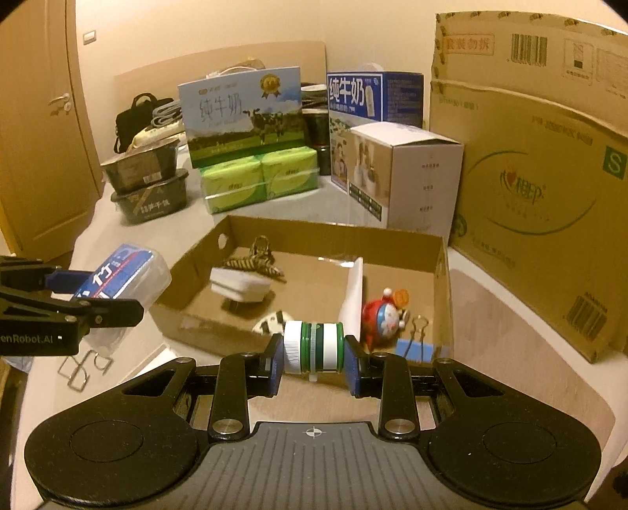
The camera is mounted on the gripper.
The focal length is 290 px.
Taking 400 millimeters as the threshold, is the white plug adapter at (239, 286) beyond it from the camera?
No
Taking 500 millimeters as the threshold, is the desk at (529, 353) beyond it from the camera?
No
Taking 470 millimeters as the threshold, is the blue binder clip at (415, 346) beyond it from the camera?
No
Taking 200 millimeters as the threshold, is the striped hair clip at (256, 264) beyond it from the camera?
Yes
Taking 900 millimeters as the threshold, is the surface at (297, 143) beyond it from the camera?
No
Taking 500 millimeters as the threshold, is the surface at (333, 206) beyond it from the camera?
Yes
